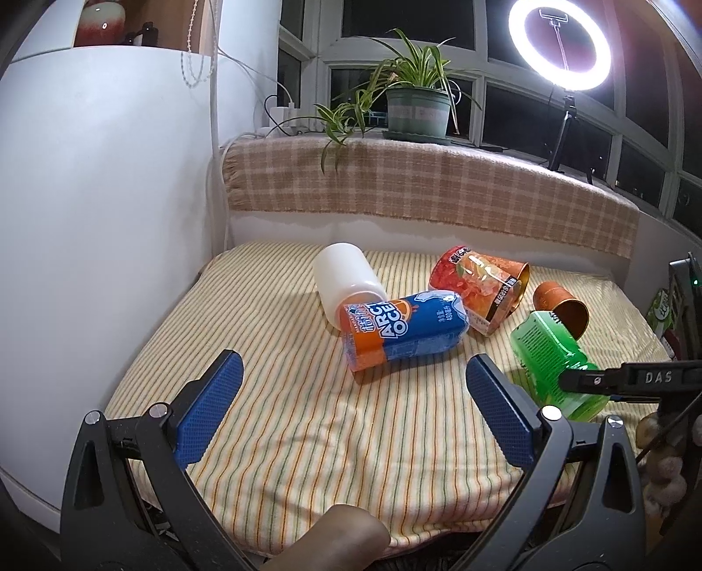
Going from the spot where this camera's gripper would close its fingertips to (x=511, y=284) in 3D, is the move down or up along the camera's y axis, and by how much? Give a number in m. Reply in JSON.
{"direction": "up", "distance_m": 0.028}

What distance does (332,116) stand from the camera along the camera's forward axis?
372 mm

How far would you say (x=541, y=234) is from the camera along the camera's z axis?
0.426 metres

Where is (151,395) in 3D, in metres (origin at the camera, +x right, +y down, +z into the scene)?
(-0.210, 0.123, 0.205)

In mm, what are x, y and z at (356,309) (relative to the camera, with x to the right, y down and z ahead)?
(4, 28, 243)

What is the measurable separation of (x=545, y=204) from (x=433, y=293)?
0.343 meters

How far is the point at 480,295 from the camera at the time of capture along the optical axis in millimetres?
272

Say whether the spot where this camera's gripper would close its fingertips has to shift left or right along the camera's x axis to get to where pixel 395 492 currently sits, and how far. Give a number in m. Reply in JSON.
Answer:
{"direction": "right", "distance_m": 0.033}

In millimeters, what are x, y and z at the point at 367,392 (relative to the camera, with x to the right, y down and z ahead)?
(14, 108, 238)

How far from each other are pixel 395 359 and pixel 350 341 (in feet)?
0.167

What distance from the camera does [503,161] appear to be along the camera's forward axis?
1.258ft

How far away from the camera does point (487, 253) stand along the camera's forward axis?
47.0cm

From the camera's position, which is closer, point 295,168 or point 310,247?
point 295,168

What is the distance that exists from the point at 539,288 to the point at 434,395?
9.23 inches

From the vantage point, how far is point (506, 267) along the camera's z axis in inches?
12.84

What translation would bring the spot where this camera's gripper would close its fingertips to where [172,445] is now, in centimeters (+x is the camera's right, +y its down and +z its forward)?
(-5.1, 1.3, -7.8)

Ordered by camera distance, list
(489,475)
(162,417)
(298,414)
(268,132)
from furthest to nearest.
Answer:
(268,132) → (298,414) → (489,475) → (162,417)

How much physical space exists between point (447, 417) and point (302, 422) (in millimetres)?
129

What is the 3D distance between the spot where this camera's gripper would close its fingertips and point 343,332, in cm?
13.4

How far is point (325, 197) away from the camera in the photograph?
461mm

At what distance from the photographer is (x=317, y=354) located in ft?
0.902

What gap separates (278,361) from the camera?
264mm

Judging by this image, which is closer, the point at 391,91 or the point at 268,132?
the point at 391,91

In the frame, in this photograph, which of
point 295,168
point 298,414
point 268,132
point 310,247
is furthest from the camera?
point 268,132

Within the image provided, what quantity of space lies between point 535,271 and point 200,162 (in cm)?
66.8

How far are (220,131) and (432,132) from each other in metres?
0.421

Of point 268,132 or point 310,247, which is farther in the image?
point 268,132
